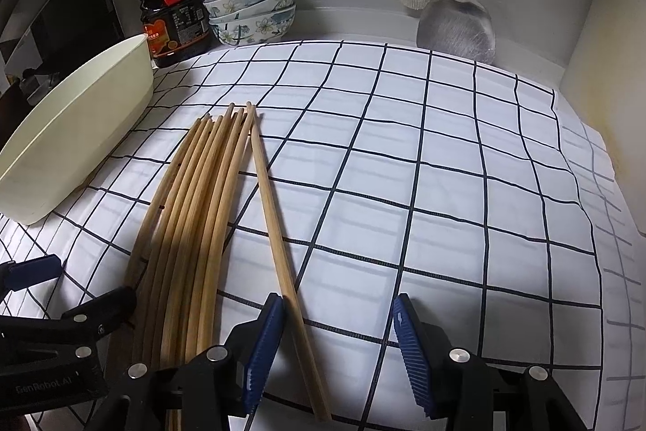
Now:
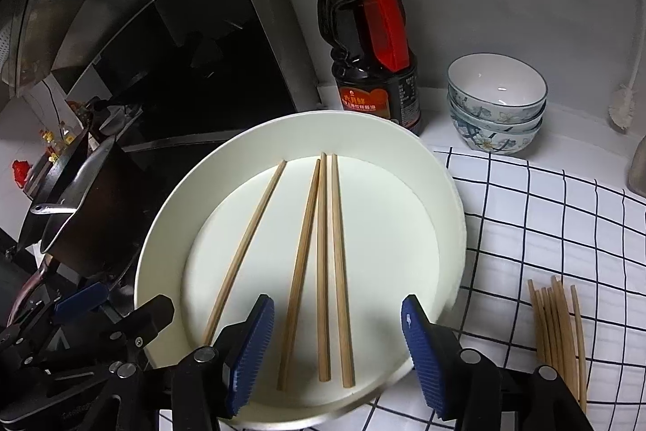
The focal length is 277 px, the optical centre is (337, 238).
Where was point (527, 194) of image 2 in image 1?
[249, 61]
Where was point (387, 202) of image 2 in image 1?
hidden
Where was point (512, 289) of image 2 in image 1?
[190, 123]
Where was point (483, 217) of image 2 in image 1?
[200, 85]
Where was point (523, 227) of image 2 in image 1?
[233, 84]
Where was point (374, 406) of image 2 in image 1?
[64, 218]
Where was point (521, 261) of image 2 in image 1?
[212, 104]
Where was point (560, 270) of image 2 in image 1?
[254, 104]
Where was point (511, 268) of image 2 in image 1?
[199, 110]
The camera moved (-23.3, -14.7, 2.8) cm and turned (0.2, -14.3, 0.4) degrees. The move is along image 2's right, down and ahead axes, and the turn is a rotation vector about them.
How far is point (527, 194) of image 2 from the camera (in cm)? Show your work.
In image 1: (249, 61)
Lens distortion: too large to triangulate
Depth ~ 23.7 cm
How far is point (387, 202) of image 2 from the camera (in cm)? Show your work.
In image 1: hidden, so can't triangulate
Depth ~ 25.7 cm
